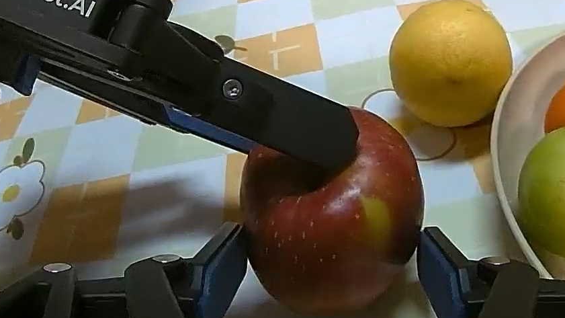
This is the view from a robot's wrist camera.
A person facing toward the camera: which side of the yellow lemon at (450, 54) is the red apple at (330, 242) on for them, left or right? right
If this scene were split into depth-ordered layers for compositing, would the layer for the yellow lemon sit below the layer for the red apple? yes
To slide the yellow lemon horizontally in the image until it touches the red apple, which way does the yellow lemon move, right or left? left
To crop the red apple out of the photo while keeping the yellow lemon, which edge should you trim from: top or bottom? bottom
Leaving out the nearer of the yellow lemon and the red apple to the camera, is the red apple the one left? no
